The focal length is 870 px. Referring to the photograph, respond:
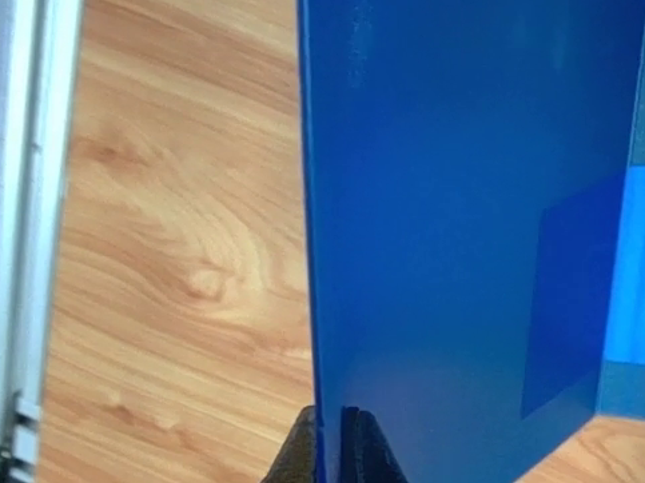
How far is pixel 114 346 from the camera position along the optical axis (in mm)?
374

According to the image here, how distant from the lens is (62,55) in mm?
338

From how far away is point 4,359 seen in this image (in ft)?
1.52

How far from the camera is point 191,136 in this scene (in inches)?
12.85

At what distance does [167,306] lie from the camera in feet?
1.17

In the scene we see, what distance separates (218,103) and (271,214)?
0.04 meters

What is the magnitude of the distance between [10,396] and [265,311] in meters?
0.21

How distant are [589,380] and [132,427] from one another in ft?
0.67

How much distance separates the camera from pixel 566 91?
22.5 cm

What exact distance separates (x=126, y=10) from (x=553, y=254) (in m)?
0.18

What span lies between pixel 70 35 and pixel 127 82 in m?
0.03

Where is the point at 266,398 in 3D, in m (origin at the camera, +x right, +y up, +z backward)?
(-0.023, -0.066, -0.358)

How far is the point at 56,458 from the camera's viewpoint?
41.1 cm

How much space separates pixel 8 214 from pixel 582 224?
0.28 meters

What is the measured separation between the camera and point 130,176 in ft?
1.12

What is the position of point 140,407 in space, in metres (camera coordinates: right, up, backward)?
(-0.081, -0.074, -0.383)

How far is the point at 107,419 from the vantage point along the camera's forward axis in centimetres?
39.1

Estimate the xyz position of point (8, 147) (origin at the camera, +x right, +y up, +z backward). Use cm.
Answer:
(-14.6, 4.3, -41.2)
